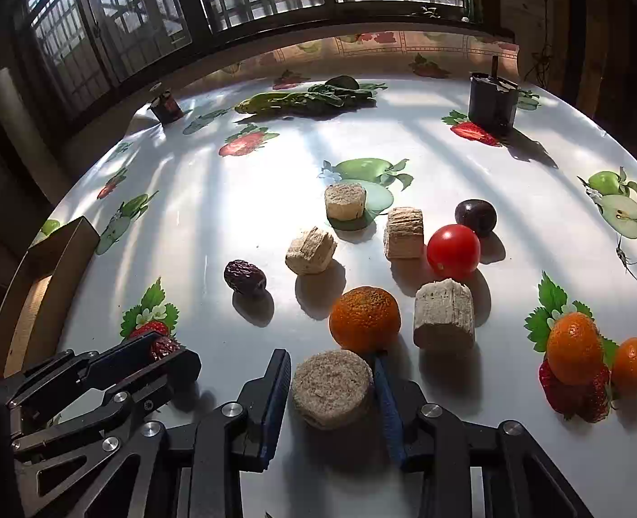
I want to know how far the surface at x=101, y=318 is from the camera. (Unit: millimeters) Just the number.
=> 173
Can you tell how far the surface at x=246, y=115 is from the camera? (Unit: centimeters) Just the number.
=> 37.0
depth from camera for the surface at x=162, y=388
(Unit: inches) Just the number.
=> 3.8
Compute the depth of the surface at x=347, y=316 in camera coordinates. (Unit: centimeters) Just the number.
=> 11.4
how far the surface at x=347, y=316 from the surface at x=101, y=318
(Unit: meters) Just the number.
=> 0.201
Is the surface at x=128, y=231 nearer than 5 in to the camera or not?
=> nope
